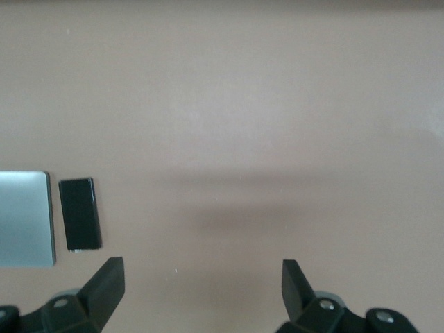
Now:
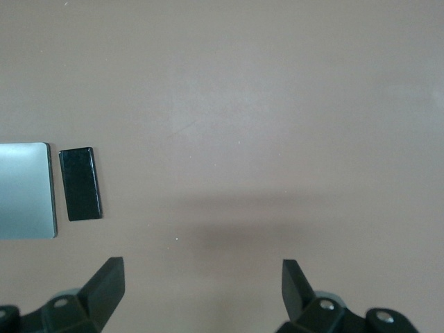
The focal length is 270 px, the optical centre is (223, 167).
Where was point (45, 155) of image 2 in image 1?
[44, 184]
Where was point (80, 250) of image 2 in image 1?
[78, 278]
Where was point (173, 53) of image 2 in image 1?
[176, 85]
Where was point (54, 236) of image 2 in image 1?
[52, 265]
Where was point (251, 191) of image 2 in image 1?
[251, 227]
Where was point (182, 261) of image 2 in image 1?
[180, 292]
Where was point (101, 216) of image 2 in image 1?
[100, 247]
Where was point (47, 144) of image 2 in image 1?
[47, 173]
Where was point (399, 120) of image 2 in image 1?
[402, 161]
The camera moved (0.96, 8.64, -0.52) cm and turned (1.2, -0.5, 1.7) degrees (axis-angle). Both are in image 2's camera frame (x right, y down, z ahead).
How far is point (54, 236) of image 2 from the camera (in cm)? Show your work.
Match in image 1: (52, 265)
Lens distortion: small
With the camera's turn undone = (52, 265) rotated by (-1.2, 0.5, -1.7) degrees = (57, 276)
Shift in y = 276 − 236 = 40 px
Pixels from centre = 276 − 167 = 109 px
Depth = (focal length × move down − pixels from centre × move ahead) ÷ shift = (270 × 8.64 − 109 × (-0.52)) ÷ 40 = (2332.8 − (-56.68)) ÷ 40 = 2389.48 ÷ 40 = 59.7 cm
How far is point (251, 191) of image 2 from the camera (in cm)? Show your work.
Match in image 1: (251, 227)
Lens distortion: small
With the camera's turn undone = (251, 227) rotated by (-1.2, 0.5, -1.7) degrees = (255, 232)
Shift in y = 232 − 191 = 41 px
Pixels from centre = 232 − 167 = 65 px
Depth = (focal length × move down − pixels from centre × move ahead) ÷ shift = (270 × 8.64 − 65 × (-0.52)) ÷ 41 = (2332.8 − (-33.8)) ÷ 41 = 2366.6 ÷ 41 = 57.7 cm
